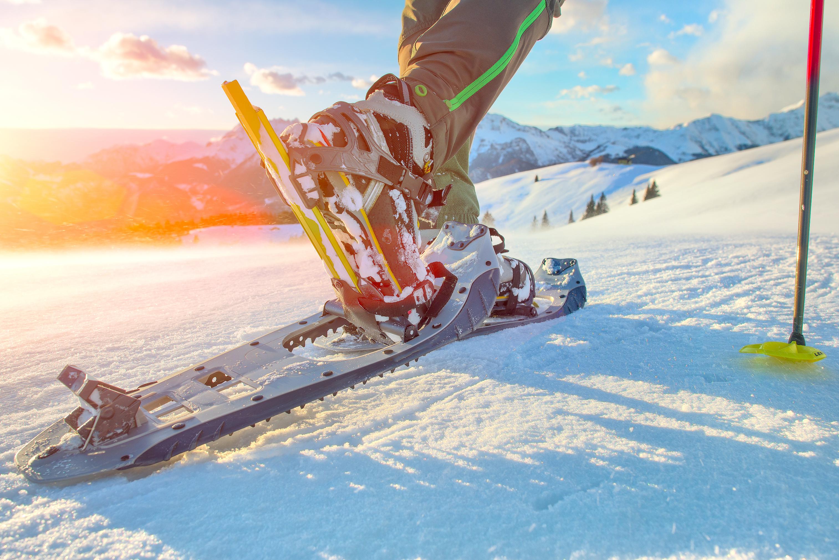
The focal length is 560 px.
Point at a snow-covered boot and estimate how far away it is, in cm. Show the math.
Pixel: (371, 198)
Endpoints: (358, 102), (381, 336)
Size in pixels = √((381 - 358)² + (336 - 102)²) = 235 px
True size ≈ 25.0 cm
Distance from the camera = focal length · true size / size in pixels = 560 · 25.0 / 235 = 59.6 cm
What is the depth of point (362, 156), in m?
0.56
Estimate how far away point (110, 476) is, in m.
0.42
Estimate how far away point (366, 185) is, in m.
0.58
